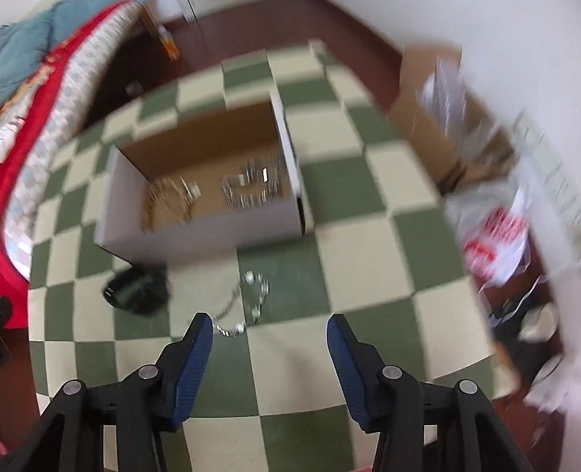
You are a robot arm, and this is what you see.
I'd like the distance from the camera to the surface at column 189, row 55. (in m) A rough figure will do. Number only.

1.21

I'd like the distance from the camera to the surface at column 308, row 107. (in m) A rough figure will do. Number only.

0.31

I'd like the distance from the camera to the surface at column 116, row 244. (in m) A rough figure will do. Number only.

0.20

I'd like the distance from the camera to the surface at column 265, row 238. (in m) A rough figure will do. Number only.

0.24

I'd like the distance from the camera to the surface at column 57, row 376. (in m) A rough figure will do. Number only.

0.21

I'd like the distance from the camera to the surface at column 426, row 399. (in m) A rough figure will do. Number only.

0.07

